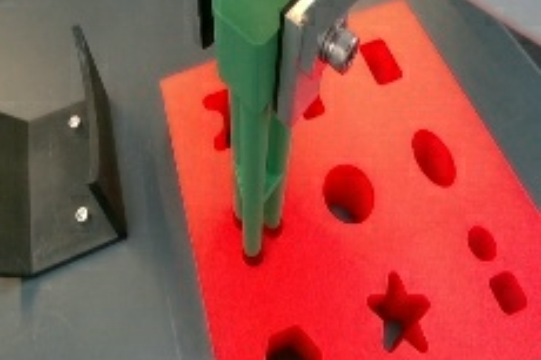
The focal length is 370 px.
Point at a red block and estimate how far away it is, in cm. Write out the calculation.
Location: (403, 215)
Opposite edges: (195, 259), (525, 193)
Size in pixels = sqrt((525 - 195)**2 + (259 - 193)**2) = 337 px
Physical size ~ 22.8 cm
Distance = focal length * physical size / size in pixels = 370 * 22.8 / 337 = 25.0 cm
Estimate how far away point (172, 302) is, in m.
0.28
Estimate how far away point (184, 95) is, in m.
0.30
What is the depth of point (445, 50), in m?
0.37
